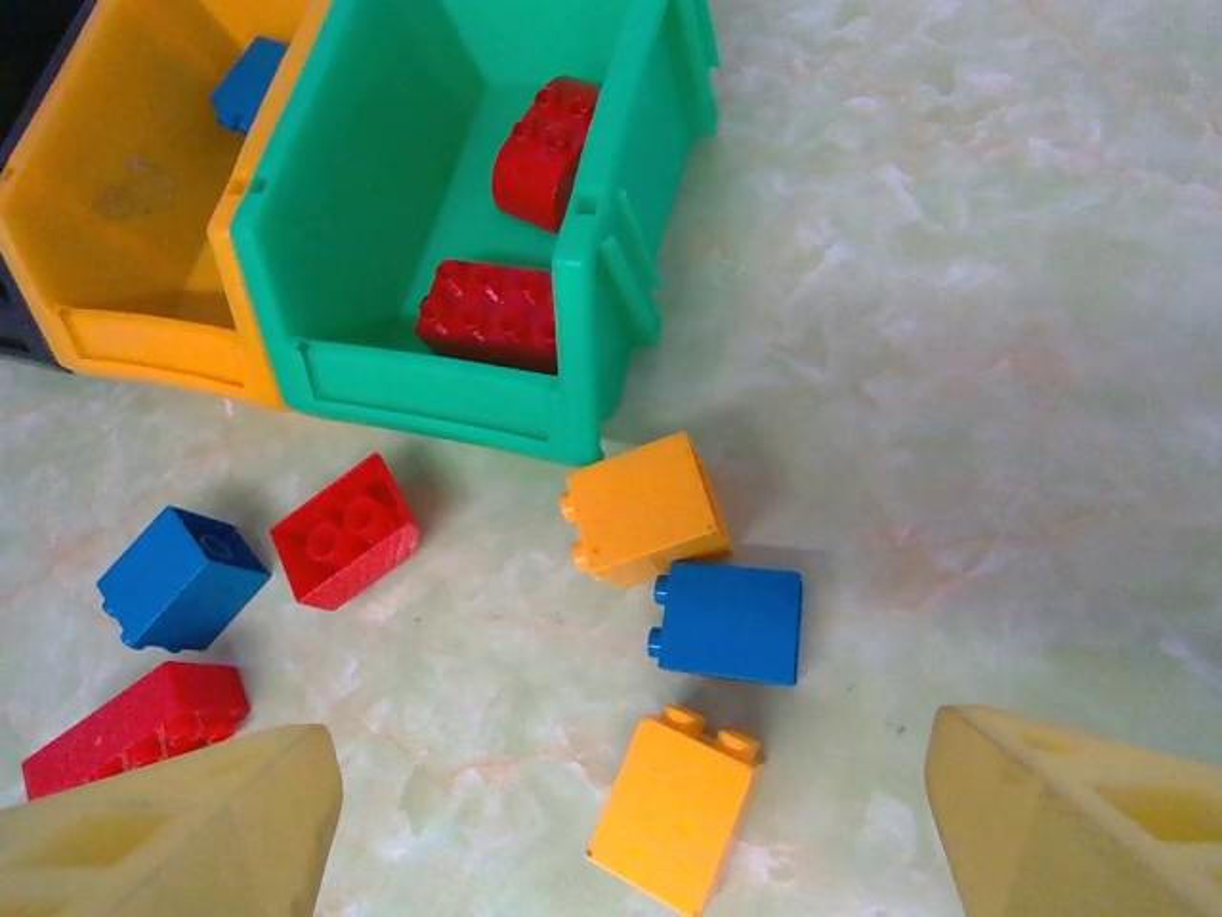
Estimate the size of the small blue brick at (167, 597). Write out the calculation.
Real size ≈ 5.4 cm
Endpoints: (126, 643), (232, 526)
Apparent size = √((232 - 126)² + (643 - 526)²) = 158 px
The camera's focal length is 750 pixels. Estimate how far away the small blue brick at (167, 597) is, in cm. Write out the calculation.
Depth = focal length × real size / apparent size = 750 × 5.4 / 158 = 25.6 cm
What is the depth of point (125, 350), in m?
0.29
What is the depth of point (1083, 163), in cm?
24.1
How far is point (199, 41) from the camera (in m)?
0.33
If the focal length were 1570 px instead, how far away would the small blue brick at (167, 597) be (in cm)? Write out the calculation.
Depth = focal length × real size / apparent size = 1570 × 5.4 / 158 = 53.7 cm
